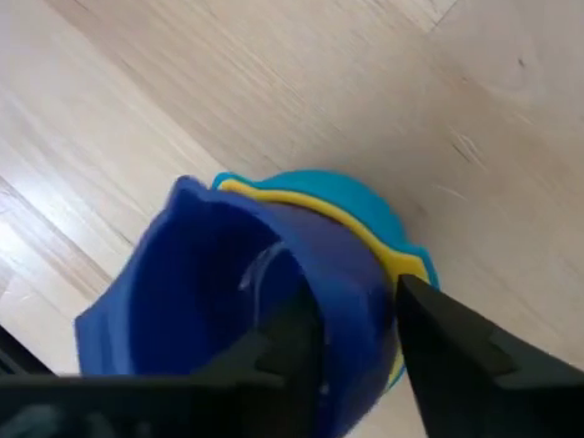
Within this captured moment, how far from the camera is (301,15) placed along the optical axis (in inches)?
6.07

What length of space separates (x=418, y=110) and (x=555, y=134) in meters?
0.049

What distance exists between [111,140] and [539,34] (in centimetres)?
18.4

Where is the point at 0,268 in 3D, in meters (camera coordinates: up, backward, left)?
(-0.029, -0.249, 0.167)

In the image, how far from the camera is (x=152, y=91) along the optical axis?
0.184m

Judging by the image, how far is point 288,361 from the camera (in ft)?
0.200

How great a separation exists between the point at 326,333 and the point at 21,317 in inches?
9.50

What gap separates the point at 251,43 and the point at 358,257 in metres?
0.106

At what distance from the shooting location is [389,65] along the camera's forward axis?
14.8 centimetres

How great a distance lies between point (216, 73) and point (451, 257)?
12.3 centimetres

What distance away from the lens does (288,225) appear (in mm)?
96

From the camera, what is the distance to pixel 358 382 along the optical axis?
0.087 meters

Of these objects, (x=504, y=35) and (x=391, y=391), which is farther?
(x=391, y=391)

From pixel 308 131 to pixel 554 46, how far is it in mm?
93

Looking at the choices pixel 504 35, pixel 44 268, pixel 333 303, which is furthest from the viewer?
pixel 44 268

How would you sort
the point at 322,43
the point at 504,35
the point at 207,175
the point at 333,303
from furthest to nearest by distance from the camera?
the point at 207,175, the point at 322,43, the point at 504,35, the point at 333,303

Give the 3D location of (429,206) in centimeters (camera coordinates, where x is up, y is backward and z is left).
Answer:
(0.5, -15.7, -5.5)

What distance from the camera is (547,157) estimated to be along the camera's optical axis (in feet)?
0.453

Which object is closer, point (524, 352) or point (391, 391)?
point (524, 352)

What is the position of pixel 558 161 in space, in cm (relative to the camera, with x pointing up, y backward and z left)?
(2.1, -13.7, -9.6)

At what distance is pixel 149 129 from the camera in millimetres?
191

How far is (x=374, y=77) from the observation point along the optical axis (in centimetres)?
15.1

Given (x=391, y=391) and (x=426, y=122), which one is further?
(x=391, y=391)
